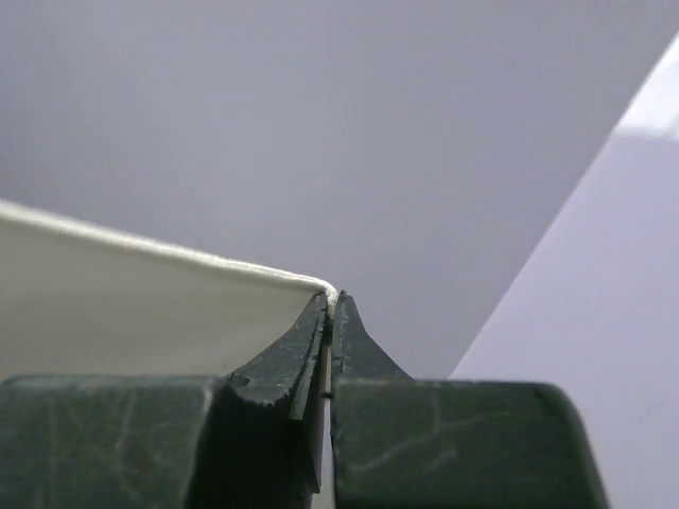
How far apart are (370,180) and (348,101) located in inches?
5.41

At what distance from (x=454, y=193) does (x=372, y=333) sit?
308 millimetres

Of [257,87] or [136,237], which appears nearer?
[257,87]

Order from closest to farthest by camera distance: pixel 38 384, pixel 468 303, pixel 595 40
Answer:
1. pixel 38 384
2. pixel 595 40
3. pixel 468 303

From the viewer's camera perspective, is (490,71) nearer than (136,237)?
Yes

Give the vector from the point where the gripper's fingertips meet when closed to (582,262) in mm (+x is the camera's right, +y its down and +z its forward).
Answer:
(346, -4, 451)

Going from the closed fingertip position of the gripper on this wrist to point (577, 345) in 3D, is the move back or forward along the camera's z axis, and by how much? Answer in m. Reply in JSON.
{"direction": "forward", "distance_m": 0.383}

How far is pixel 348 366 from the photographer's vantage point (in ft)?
0.274

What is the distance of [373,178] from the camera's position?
72.9cm

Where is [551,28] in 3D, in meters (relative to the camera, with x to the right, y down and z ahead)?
(0.314, -0.346, 0.638)

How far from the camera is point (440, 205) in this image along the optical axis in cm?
73.3

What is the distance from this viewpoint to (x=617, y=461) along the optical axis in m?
0.422

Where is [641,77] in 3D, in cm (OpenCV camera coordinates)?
(46.0, -27.3, 64.6)

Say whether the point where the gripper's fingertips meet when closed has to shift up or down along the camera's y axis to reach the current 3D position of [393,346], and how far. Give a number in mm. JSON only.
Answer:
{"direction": "down", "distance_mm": 166}

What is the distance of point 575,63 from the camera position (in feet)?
2.130

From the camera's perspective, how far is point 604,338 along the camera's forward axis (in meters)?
0.496

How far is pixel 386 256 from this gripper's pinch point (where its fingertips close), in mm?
624

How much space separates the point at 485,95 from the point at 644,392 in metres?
0.478

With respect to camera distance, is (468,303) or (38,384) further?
(468,303)

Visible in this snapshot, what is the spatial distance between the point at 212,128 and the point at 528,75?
0.532 m

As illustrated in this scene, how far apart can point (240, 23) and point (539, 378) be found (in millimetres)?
707

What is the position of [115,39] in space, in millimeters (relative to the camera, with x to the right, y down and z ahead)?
(-391, -358, 695)

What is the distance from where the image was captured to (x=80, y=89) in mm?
723

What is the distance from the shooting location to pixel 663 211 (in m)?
0.502

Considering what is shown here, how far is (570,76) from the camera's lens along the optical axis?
2.151ft

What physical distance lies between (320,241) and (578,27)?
0.537 metres

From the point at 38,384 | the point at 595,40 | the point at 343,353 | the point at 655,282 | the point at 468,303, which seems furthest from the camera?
the point at 468,303
